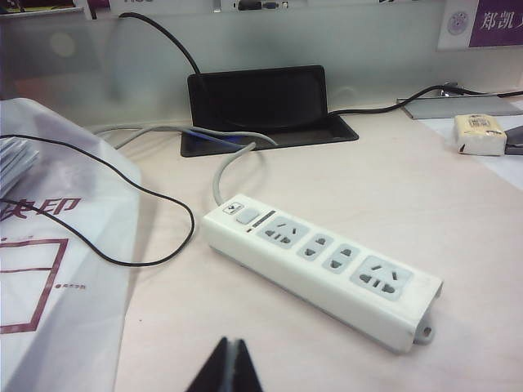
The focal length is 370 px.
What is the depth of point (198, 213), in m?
0.400
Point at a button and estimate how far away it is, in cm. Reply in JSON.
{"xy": [249, 214], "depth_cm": 33.3}
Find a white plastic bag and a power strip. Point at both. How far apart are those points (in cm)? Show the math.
White plastic bag: at (64, 296), depth ~ 27.6 cm
Power strip: at (365, 289), depth ~ 25.3 cm
Gap in the image plane ~ 21.7 cm
Depth gap = 27.6 - 25.3 = 2.3 cm
Distance = sqrt(gap in the image plane**2 + depth gap**2) = sqrt(21.7**2 + 2.3**2) = 21.8 cm
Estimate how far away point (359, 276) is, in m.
0.263
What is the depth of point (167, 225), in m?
0.382
